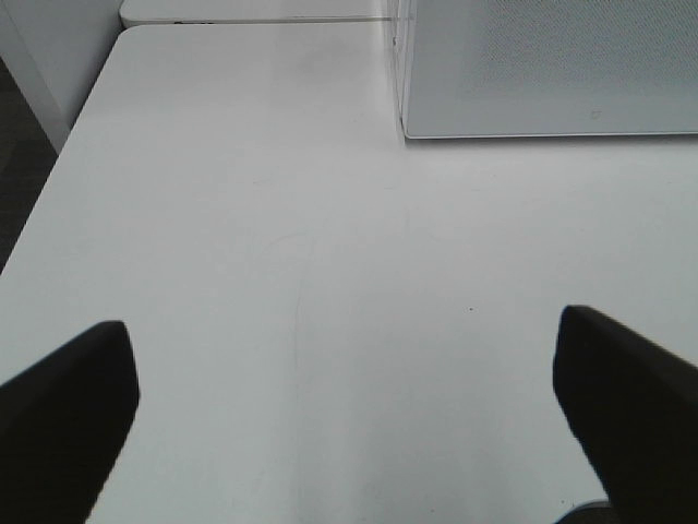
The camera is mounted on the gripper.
Q1. Tell me: the spot at (695, 271) or the spot at (277, 110), which is nearer the camera?
(A) the spot at (695, 271)
(B) the spot at (277, 110)
A1. (A) the spot at (695, 271)

Q2. Identify the one closer to the camera: the spot at (97, 252) or the spot at (168, 462).
(A) the spot at (168, 462)
(B) the spot at (97, 252)
A2. (A) the spot at (168, 462)

Q3. So how far away from us is the spot at (127, 464) in this picture?
(A) 16 cm
(B) 34 cm
A3. (B) 34 cm

Q4. Estimate, in the real 3D scene, the distance from the spot at (127, 464) to the spot at (97, 252).
(A) 19 cm
(B) 32 cm
A4. (A) 19 cm

Q5. i need the depth for the spot at (606, 328)
(A) 3 cm
(B) 6 cm
(C) 11 cm
(D) 20 cm
A5. (C) 11 cm

Q6. Please tell me the depth of the spot at (140, 176) as seen from the camera.
(A) 32 cm
(B) 19 cm
(C) 52 cm
(D) 12 cm
A6. (C) 52 cm

Q7. Distance between the spot at (606, 328) and the spot at (168, 462) please
(A) 52 cm
(B) 31 cm
A7. (B) 31 cm

